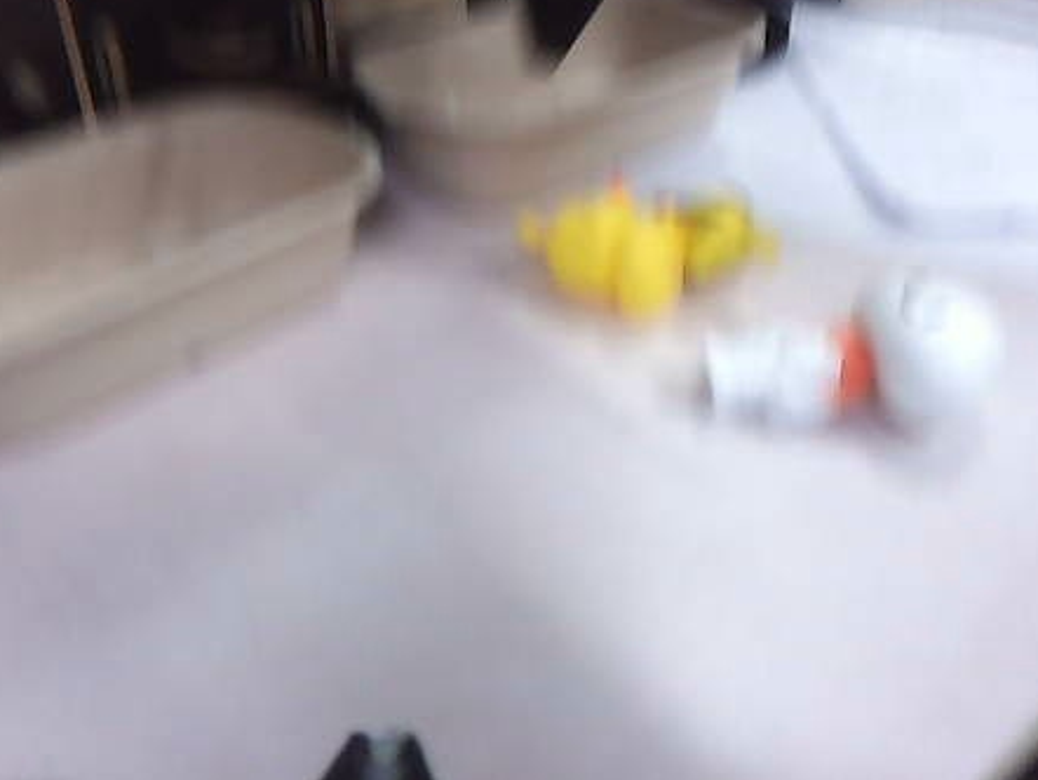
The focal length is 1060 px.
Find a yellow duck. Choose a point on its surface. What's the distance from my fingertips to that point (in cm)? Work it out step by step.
Where the fingertips would meet: pixel (387, 771), depth ≈ 9.5 cm
Yellow duck: pixel (625, 257), depth ≈ 36.4 cm
Forward = object depth - fingertip depth = 36.4 - 9.5 = 26.9 cm
Right of the fingertips ≈ 5.5 cm
Down from the fingertips ≈ -6.7 cm
Straight-line distance = √(forward² + right² + down²) = √(26.9² + 5.5² + (-6.7)²) = 28.3 cm
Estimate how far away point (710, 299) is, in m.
0.39
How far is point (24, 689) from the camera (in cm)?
25.2
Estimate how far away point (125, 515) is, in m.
0.30
